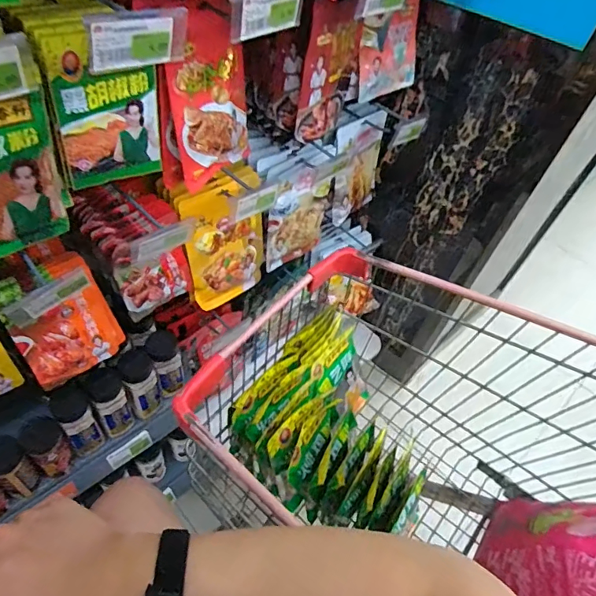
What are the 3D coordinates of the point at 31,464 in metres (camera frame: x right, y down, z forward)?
(-0.403, 0.252, 0.634)

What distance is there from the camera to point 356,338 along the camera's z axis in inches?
55.22

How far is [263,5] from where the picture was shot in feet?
1.57

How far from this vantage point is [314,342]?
2.230 feet

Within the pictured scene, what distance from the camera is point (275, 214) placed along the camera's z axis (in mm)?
838

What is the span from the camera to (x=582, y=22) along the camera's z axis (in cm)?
70.7

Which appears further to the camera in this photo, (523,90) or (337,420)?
(523,90)

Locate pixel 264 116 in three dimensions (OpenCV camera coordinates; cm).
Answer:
(-6.1, -31.1, 78.1)

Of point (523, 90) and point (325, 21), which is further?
point (523, 90)

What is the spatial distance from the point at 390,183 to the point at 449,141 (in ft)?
0.56

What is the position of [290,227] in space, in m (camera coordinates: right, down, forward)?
(-0.020, -0.135, 0.885)

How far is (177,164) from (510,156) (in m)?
0.60

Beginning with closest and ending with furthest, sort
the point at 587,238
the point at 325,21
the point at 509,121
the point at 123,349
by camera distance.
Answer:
the point at 325,21 → the point at 123,349 → the point at 509,121 → the point at 587,238

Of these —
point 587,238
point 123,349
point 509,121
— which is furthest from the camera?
point 587,238

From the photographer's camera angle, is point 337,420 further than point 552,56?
No

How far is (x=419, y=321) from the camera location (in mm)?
1254

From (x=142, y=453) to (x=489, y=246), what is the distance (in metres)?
0.80

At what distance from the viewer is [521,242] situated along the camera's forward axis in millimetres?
1343

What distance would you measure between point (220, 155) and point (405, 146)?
486 millimetres

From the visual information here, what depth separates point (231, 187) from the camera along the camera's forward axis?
745 millimetres

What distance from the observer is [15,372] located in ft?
1.97

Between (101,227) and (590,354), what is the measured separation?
3.635 ft

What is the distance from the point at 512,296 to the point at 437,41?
3.183 feet
